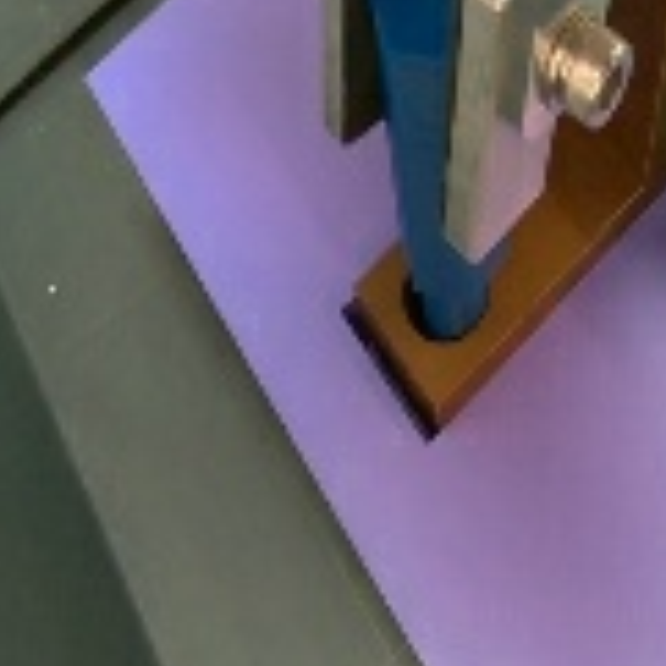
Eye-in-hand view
which farther the point at (641, 355) vs the point at (162, 641) ... the point at (162, 641)
deeper of the point at (366, 19) and the point at (366, 443) ... the point at (366, 443)
d(the point at (349, 558), the point at (366, 19)) ... 125 millimetres
closer one (the point at (349, 558), the point at (630, 112)) ... the point at (630, 112)
the point at (79, 46) observed depth ... 333 millimetres
distance the point at (162, 641) to the point at (630, 112) ... 165 millimetres
